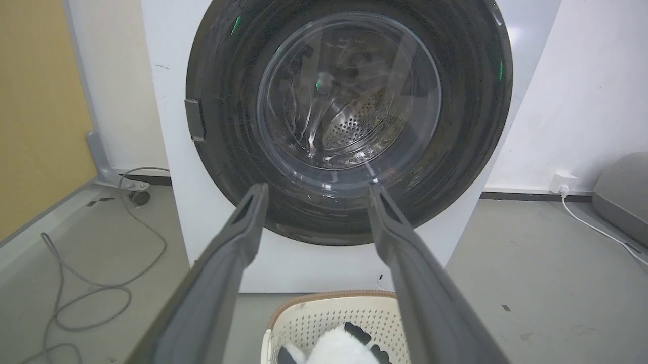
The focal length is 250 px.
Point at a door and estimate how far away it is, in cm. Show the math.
Position in the image: (466, 127)
Opposite edges: (188, 123), (504, 123)
Apparent size = 504 - 188 = 316 px
Real size ≈ 48.9 cm
Distance = focal length · real size / apparent size = 250 · 48.9 / 316 = 38.7 cm
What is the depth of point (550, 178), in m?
1.164
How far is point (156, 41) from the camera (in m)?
0.342
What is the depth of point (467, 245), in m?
0.882
